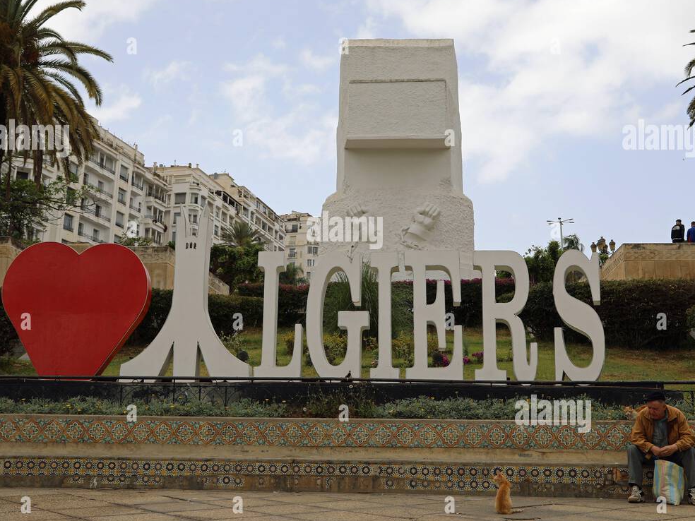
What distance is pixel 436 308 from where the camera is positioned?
11.6 meters

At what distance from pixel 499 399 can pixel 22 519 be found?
22.0ft

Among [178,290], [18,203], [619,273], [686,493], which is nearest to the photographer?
[686,493]

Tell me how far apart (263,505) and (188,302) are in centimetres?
520

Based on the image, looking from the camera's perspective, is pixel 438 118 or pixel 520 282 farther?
pixel 438 118

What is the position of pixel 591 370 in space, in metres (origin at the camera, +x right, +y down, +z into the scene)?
(3.68, 1.66, 11.17)

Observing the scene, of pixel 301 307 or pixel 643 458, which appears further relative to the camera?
pixel 301 307

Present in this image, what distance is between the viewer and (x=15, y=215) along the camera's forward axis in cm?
3386

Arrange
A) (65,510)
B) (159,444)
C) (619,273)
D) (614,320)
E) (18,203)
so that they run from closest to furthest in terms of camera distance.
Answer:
1. (65,510)
2. (159,444)
3. (614,320)
4. (619,273)
5. (18,203)

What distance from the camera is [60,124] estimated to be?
2250 cm

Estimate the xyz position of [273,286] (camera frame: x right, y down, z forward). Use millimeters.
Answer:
(-1190, 416, 11932)

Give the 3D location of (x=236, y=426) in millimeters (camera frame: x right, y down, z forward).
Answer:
(-1345, 2016, 8996)

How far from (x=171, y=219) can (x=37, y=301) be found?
64.7 metres

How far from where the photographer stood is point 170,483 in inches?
328

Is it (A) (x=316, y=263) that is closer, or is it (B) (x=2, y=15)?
(A) (x=316, y=263)

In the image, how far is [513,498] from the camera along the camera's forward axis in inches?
311

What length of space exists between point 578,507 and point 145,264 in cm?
2030

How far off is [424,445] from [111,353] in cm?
536

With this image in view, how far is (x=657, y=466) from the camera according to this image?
7.48m

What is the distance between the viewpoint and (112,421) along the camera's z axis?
912 centimetres

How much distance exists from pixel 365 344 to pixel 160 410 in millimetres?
9404

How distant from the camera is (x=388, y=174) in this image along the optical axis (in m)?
23.4

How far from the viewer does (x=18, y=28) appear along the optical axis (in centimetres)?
2128
